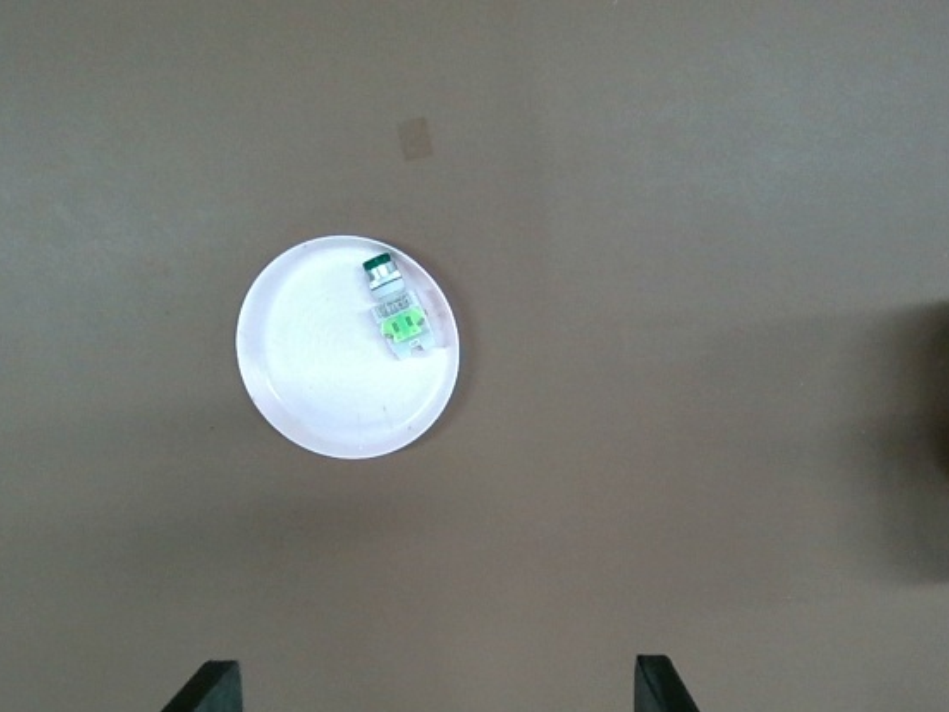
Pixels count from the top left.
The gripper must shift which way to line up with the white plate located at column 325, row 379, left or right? left
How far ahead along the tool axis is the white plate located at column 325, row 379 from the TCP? 412 millimeters
